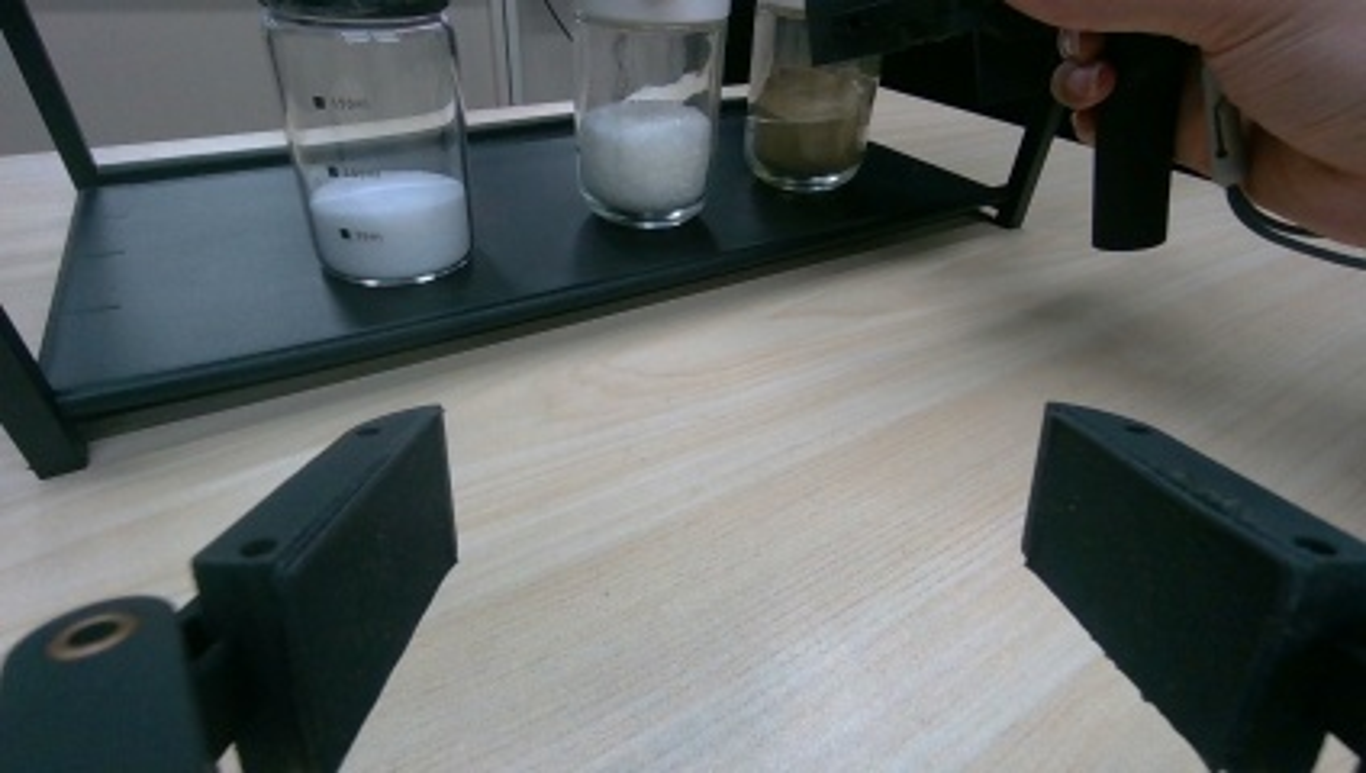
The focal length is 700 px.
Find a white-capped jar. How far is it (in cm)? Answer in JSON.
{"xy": [810, 101], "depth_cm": 31.1}
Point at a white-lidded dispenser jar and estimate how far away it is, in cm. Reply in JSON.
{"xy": [645, 40], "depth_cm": 24.9}
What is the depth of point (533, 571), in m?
0.16
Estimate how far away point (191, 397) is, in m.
0.20
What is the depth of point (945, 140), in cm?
48.6
